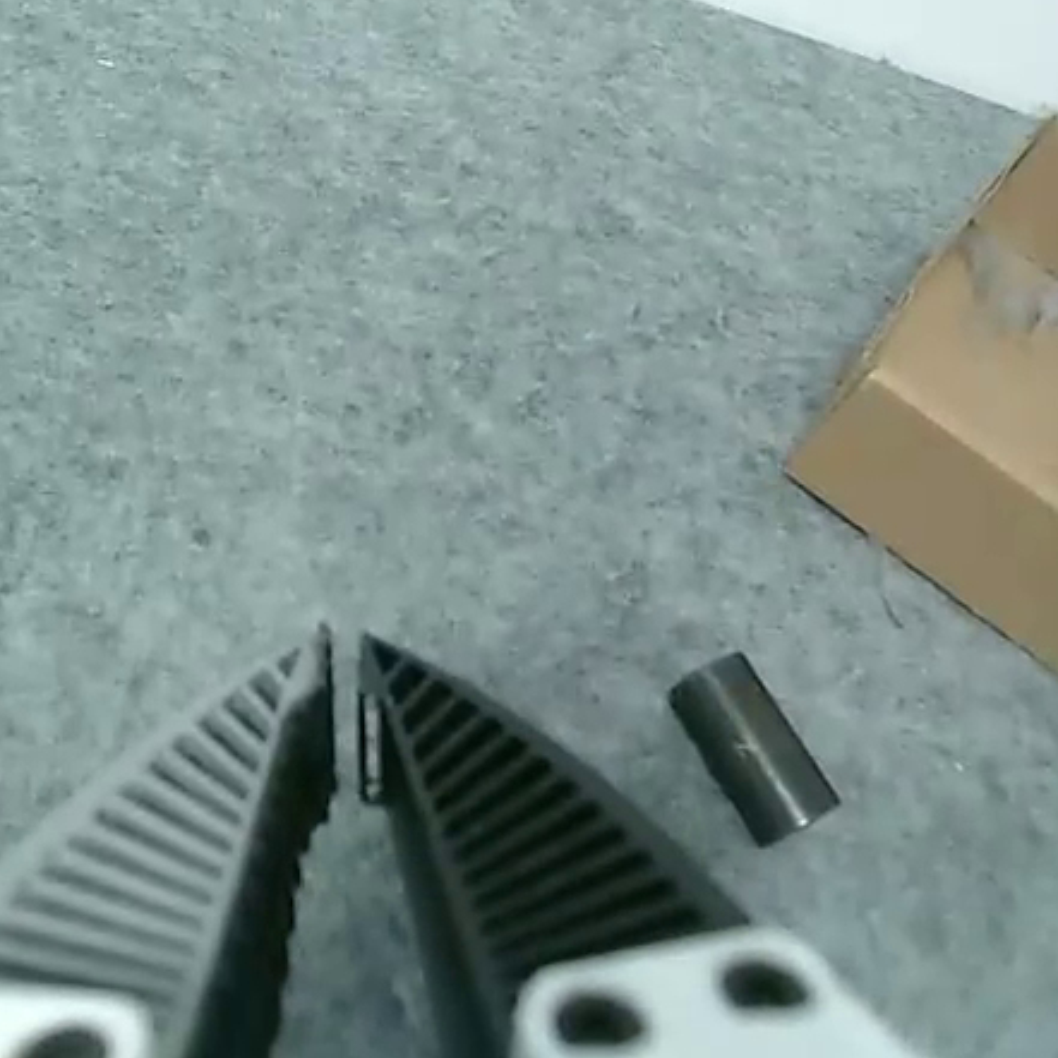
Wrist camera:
<question>Could you estimate how far the loose sleeve is from the camera?</question>
<answer>Roughly 19.5 cm.</answer>
<question>I'm curious how wide the loose sleeve is.</question>
<answer>Looks like 1.6 cm.</answer>
